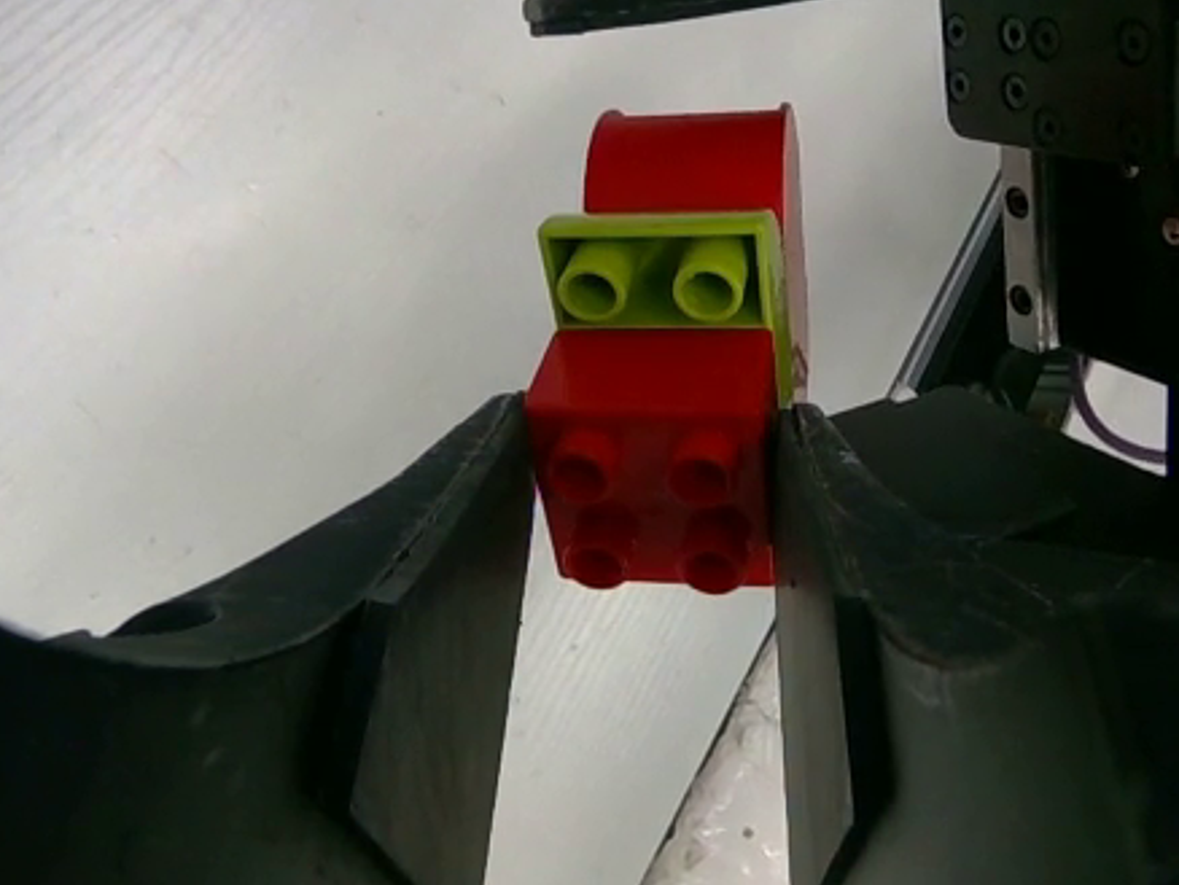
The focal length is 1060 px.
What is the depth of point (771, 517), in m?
0.138
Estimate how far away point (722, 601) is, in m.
0.401
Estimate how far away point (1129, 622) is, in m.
0.036
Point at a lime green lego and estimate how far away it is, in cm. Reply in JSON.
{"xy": [703, 267], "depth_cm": 13.7}
